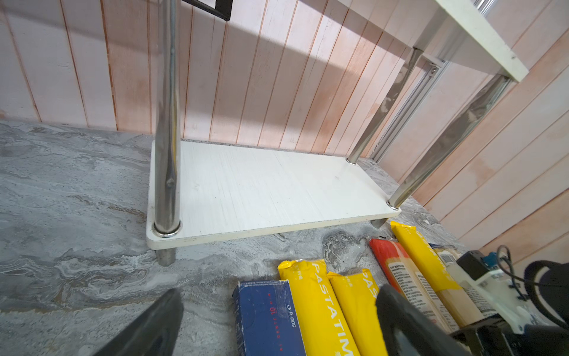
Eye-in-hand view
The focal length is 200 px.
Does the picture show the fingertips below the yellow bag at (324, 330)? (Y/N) N
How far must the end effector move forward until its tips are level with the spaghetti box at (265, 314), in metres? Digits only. 0.079
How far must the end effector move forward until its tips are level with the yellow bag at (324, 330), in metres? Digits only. 0.083
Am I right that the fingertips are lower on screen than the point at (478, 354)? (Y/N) N
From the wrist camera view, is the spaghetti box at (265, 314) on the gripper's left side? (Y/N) Y
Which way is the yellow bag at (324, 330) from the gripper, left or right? right
